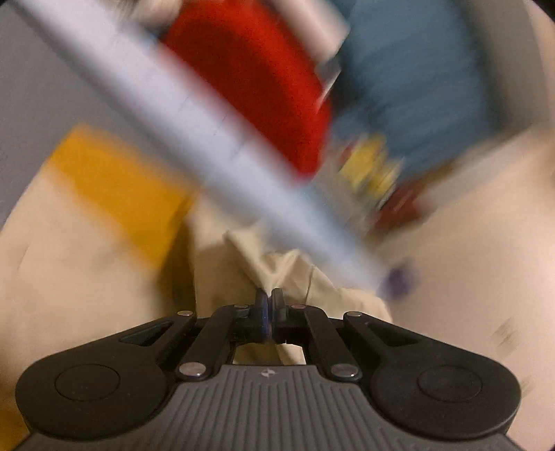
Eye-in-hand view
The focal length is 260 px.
please estimate depth for the point at x=368, y=29
In metres, please. Use a full sentence.
Looking through the camera, the point at x=368, y=29 is about 1.257 m away.
Is the point at x=483, y=288 more in the foreground than the point at x=245, y=29? Answer yes or no.
No
Compute the depth of the point at x=140, y=361 in camera coordinates. In metres, please. Use a full sentence.
The camera sees the point at x=140, y=361 at a depth of 0.058 m.
Which of these is closer to the viewer: the point at x=80, y=319 or the point at x=208, y=130? Use a full sentence.
Of the point at x=80, y=319 and the point at x=208, y=130, nearest the camera position is the point at x=80, y=319.
Distance from the point at x=140, y=361 to the point at x=368, y=29 (metres)? Use a full sentence.
The point at x=368, y=29 and the point at x=140, y=361 sit about 1.971 m from each other.
Is the point at x=242, y=172 at less than 0.9 m from the camera? Answer yes or no.
Yes
